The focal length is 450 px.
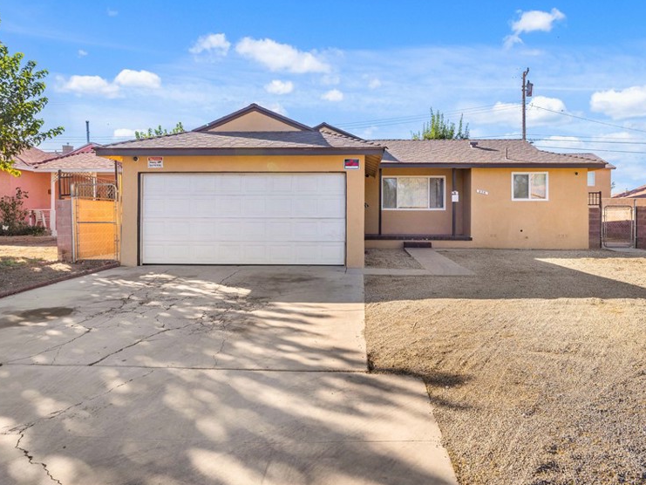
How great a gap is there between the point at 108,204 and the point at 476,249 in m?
11.4

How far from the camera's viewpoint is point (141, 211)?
11206 millimetres

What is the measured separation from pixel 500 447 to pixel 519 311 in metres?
3.73

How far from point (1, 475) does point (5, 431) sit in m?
0.59

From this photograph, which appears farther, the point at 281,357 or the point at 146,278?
the point at 146,278

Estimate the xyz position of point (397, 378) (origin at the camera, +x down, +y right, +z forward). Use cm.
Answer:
(116, 64, 388)

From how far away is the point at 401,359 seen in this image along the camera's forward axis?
4315 millimetres

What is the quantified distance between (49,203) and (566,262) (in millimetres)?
20815

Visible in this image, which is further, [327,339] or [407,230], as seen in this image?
[407,230]

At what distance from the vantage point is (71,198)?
11239 mm

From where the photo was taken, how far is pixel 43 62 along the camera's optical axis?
12864 mm

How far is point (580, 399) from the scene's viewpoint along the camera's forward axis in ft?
10.7

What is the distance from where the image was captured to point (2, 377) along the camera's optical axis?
410 centimetres

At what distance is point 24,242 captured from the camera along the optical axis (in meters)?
16.5

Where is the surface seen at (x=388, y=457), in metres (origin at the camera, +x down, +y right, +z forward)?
(1.25, 0.39, 2.66)

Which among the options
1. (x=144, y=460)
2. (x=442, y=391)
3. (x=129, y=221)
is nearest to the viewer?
(x=144, y=460)

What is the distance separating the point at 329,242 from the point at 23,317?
20.4 ft

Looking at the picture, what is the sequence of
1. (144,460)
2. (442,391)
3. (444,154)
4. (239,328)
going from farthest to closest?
(444,154) → (239,328) → (442,391) → (144,460)

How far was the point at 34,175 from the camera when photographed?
66.8ft

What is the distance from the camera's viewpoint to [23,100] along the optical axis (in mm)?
12802

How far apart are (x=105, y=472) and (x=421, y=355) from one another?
2.80m

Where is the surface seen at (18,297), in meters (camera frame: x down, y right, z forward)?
(0.88, -4.83, 7.60)

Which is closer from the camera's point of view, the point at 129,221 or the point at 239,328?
the point at 239,328
